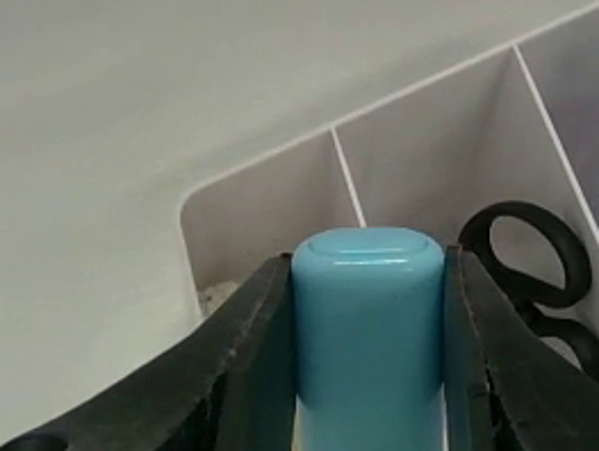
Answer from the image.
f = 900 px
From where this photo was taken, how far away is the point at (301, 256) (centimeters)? About 13.7 centimeters.
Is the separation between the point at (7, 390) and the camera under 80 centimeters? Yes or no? Yes.
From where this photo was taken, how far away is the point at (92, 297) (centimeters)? 32.6 centimeters, roughly.
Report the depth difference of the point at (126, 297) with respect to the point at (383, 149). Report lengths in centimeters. It's 7.1 centimeters deeper.
